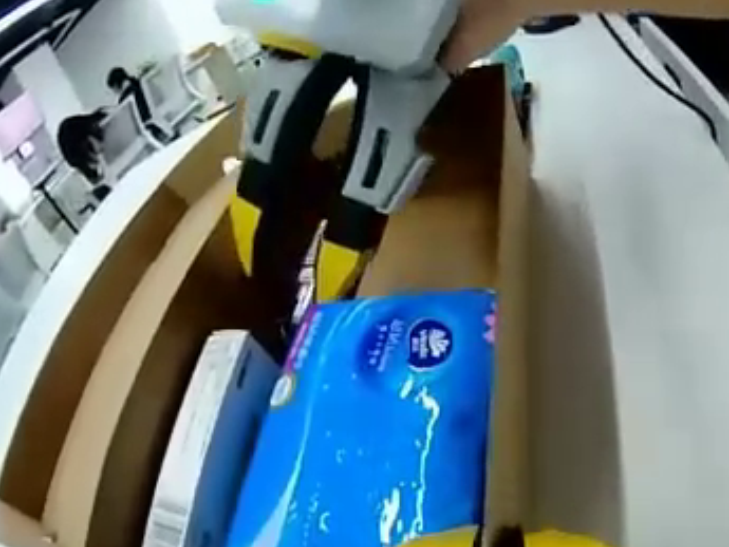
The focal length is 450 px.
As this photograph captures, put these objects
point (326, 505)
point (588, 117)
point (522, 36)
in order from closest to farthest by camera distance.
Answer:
point (326, 505)
point (588, 117)
point (522, 36)

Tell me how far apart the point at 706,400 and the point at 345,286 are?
17.6 centimetres

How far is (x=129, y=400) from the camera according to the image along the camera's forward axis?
0.562ft

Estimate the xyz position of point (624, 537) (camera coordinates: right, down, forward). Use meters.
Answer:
(0.095, 0.102, 0.126)

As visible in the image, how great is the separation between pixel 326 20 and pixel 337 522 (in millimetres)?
146

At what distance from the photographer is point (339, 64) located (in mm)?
185

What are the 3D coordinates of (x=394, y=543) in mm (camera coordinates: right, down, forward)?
(5, 77, 111)

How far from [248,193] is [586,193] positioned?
0.21 m

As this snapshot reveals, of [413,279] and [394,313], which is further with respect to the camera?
[413,279]

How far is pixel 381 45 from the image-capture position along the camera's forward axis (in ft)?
0.41

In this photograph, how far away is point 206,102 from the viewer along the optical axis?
3.70 metres

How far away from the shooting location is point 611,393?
0.559 feet

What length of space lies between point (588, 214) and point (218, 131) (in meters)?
0.29

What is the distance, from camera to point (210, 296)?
22.2cm

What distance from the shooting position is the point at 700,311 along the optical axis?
6.84 inches

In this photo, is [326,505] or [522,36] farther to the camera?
[522,36]

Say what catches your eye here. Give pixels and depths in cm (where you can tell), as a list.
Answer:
- tissue pack (362, 457): 13.4 cm
- box wall (510, 309)
- white table (689, 351): 16.3 cm

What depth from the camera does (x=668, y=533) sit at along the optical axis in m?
0.12
